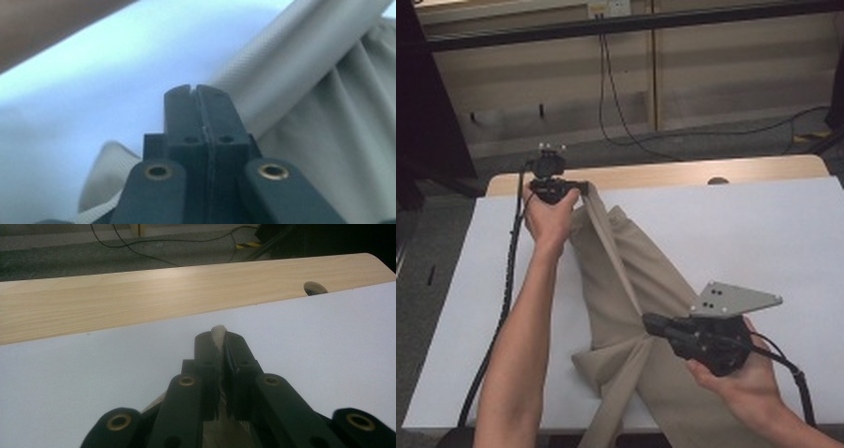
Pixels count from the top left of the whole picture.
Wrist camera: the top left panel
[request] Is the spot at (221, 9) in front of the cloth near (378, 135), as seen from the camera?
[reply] no
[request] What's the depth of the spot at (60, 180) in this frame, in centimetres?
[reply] 28.1 centimetres
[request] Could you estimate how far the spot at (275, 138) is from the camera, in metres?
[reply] 0.288 metres
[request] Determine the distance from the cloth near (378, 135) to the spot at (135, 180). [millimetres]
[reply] 256 millimetres
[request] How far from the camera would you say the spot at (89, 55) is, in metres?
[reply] 0.411 metres
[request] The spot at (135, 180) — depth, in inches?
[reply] 2.7 inches
